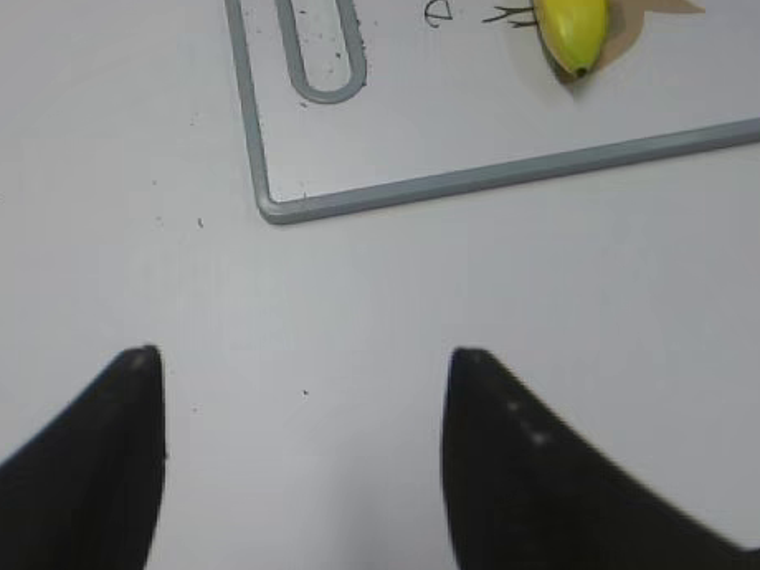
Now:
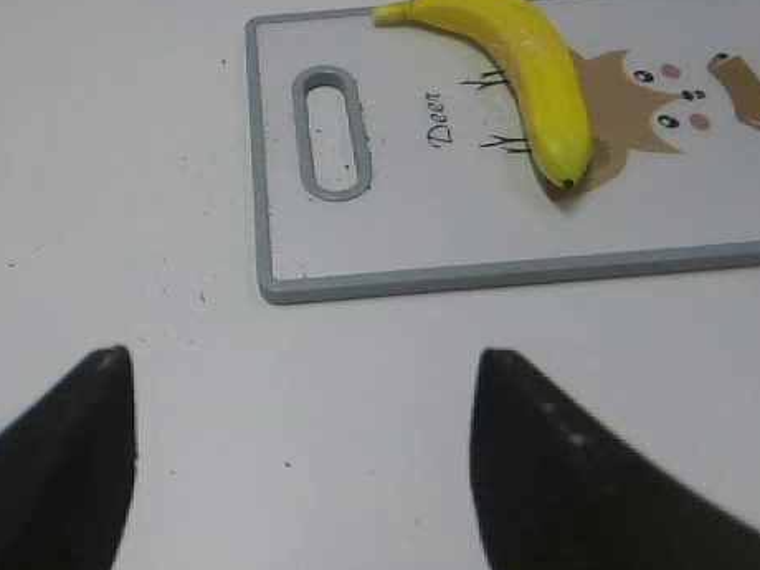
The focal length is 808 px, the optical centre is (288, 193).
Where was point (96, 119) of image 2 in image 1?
[57, 18]
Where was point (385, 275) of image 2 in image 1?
[388, 187]
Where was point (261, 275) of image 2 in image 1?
[259, 196]
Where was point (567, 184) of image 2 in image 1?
[580, 72]
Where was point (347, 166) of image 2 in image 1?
[339, 54]
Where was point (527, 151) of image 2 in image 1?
[535, 24]
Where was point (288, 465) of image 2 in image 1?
[305, 395]
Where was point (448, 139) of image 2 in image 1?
[447, 16]
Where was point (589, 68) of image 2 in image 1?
out of view
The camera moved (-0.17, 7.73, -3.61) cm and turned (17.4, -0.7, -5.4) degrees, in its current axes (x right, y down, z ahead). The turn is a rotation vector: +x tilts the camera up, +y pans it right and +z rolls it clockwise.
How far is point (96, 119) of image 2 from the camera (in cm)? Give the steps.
Match in image 1: (57, 18)
Lens distortion: small
With the camera's turn undone = (57, 18) rotated by (-17.4, 0.7, 5.4) degrees = (78, 246)
Disparity in y = 246 - 119 = 127 px
Pixels from centre = 246 - 193 = 53 px
Depth = (focal length * move down - pixels from centre * move ahead) / disparity = (808 * 7.73 - 53 * (-3.61)) / 127 = (6245.84 - (-191.33)) / 127 = 6437.17 / 127 = 50.7 cm
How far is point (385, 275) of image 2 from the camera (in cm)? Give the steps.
Match in image 1: (388, 187)
Lens distortion: small
With the camera's turn undone = (388, 187) rotated by (-17.4, 0.7, 5.4) degrees = (391, 450)
Disparity in y = 450 - 275 = 175 px
Pixels from centre = 450 - 193 = 257 px
Depth = (focal length * move down - pixels from centre * move ahead) / disparity = (808 * 7.73 - 257 * (-3.61)) / 175 = (6245.84 - (-927.77)) / 175 = 7173.61 / 175 = 41.0 cm
